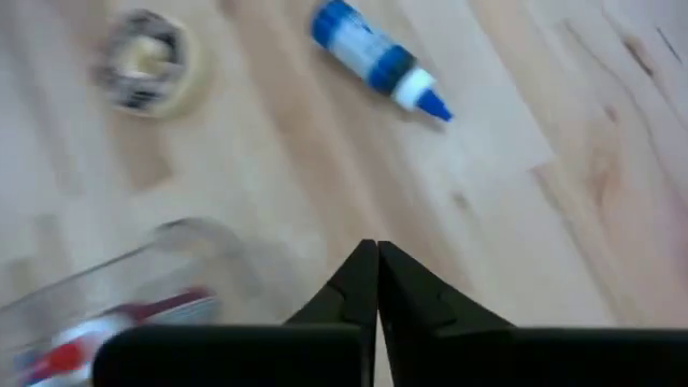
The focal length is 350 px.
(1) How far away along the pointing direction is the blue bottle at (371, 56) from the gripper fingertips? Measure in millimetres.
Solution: 161 mm ahead.
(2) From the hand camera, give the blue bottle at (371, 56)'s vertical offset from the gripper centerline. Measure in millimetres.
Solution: That's 61 mm up, gripper frame.
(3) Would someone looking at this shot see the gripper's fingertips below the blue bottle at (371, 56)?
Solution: Yes.
